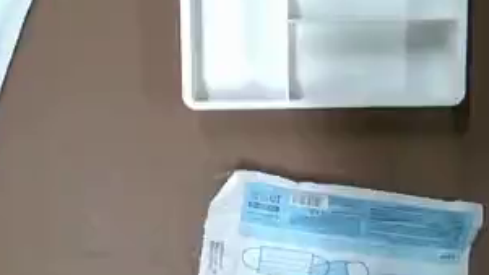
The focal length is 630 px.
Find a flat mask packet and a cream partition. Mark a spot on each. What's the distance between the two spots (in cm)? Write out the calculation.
Flat mask packet: pixel (338, 259), depth: about 56.0 cm
Cream partition: pixel (325, 20), depth: about 54.5 cm
Gap in the image plane: about 20.9 cm
Depth gap = 56.0 - 54.5 = 1.5 cm
Total distance = sqrt(gap in the image plane^2 + depth gap^2) = sqrt(20.9^2 + 1.5^2) = 21.0 cm
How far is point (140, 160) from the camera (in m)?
0.565
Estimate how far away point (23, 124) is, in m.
0.562
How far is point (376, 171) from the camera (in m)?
0.565
